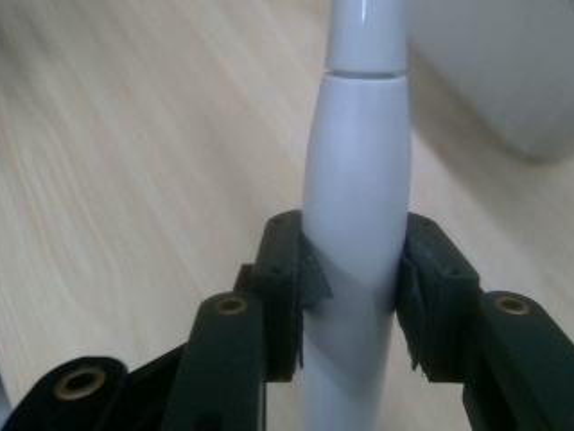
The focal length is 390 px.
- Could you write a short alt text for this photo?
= A black gripper holds a smooth, pale, handle-like object above a light wood-grain surface.
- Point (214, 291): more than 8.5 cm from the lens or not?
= Yep.
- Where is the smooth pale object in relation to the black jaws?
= Between the two jaws
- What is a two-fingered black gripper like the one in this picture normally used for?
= It is normally used to grasp, hold and move objects.
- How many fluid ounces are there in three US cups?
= Three US cups equal 24 US fluid ounces.
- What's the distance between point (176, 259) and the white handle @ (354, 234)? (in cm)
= 15.7
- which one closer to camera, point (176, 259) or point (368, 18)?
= point (368, 18)
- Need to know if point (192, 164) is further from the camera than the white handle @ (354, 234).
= Yep.
